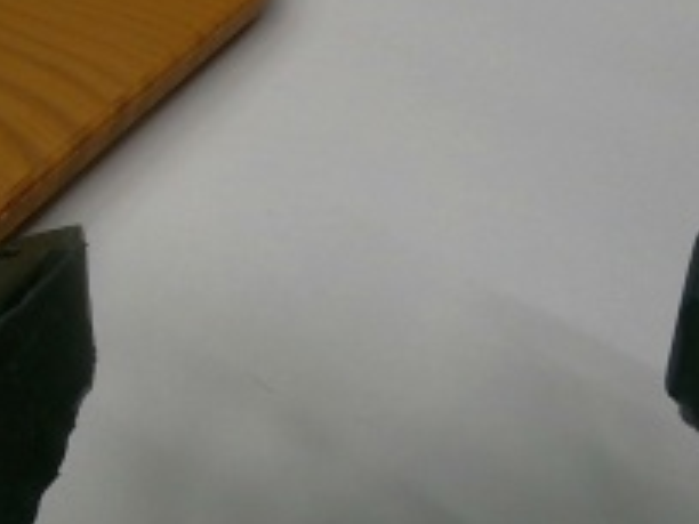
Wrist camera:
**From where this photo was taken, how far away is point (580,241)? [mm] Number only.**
168

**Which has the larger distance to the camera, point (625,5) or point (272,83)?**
point (625,5)

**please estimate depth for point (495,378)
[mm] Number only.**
146

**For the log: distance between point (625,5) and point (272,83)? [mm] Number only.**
112

